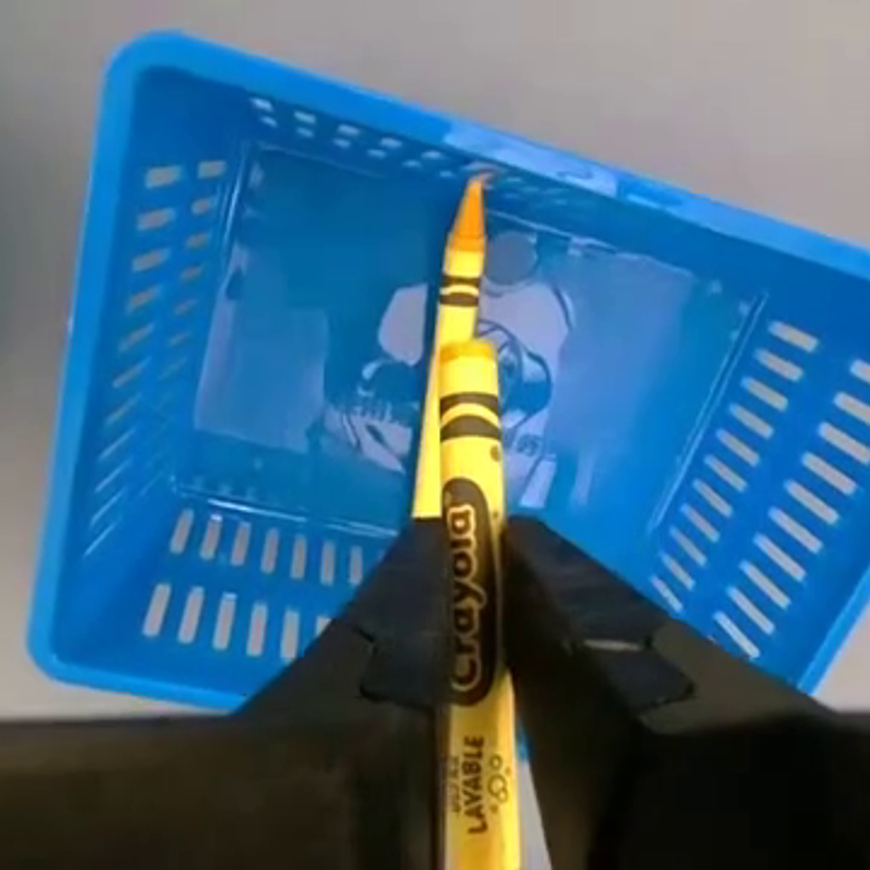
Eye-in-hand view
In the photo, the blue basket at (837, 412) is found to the right of the gripper.
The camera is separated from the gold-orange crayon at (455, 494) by 10 centimeters.
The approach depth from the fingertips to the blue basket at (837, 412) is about 5 centimeters.
